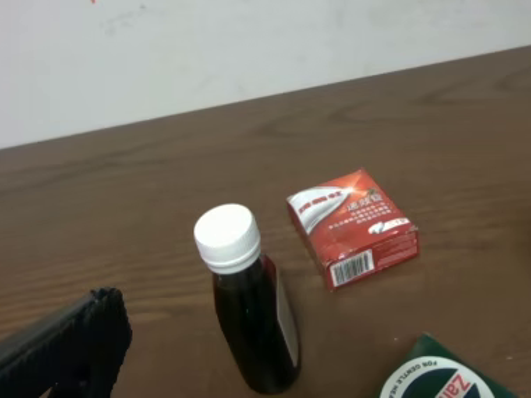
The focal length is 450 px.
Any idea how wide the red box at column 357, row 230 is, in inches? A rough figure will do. 3 inches
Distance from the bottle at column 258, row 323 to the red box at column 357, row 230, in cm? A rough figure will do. 11 centimeters
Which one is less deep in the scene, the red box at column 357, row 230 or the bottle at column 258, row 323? the bottle
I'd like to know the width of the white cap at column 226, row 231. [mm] 29 millimeters
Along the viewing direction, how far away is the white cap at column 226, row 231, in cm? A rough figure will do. 22 centimeters
